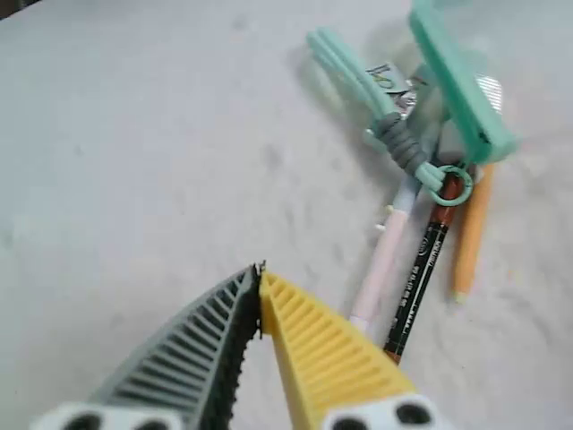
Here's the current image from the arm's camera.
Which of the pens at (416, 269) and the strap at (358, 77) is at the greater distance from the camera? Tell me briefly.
It would be the strap.
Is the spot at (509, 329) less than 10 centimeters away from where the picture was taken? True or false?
False
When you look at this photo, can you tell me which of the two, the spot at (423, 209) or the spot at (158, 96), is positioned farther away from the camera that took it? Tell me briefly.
Probably the spot at (158, 96).
